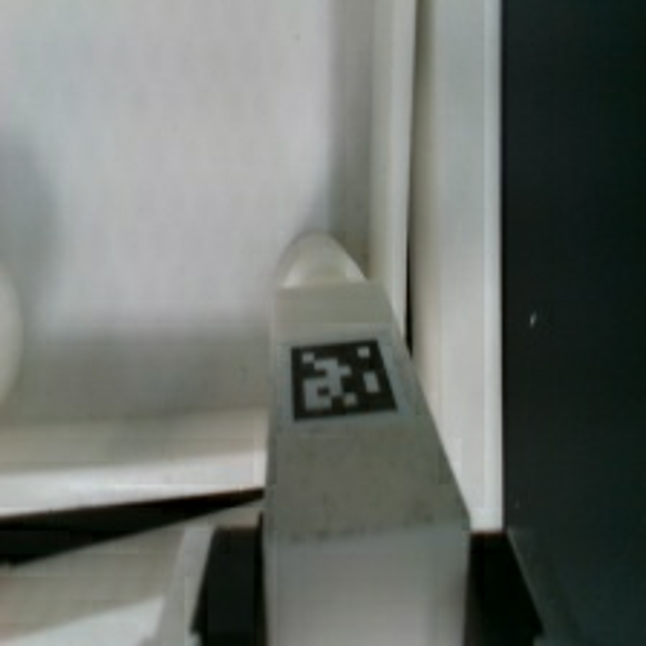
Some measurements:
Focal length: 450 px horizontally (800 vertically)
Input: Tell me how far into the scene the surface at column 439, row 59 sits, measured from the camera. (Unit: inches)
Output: 5.3 inches
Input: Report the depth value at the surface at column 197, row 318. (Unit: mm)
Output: 158 millimetres
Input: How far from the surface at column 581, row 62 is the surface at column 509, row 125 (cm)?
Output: 3.1 centimetres
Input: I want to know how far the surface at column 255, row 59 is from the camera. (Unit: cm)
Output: 15.2 centimetres
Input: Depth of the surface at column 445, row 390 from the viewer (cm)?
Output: 14.7 centimetres
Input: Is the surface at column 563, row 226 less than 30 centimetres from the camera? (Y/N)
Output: Y
